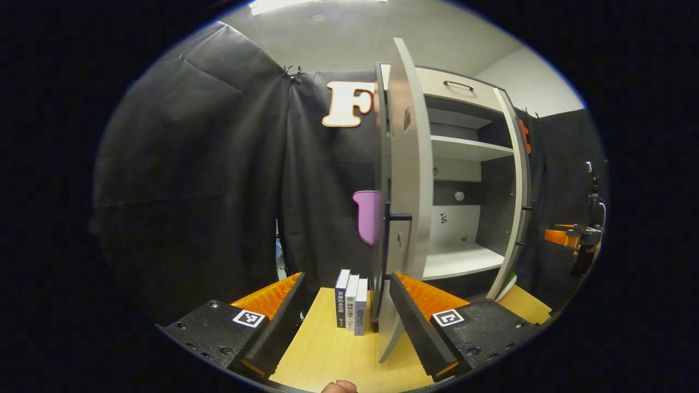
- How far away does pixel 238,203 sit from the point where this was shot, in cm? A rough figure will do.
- 46 centimeters.
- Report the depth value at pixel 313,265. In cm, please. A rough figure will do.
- 79 centimeters.
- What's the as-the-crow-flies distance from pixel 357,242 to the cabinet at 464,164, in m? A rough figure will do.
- 0.64 meters.
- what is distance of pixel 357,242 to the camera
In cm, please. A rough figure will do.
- 79 centimeters.
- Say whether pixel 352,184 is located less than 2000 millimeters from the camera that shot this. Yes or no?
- Yes.
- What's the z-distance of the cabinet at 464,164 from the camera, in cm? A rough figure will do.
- 64 centimeters.
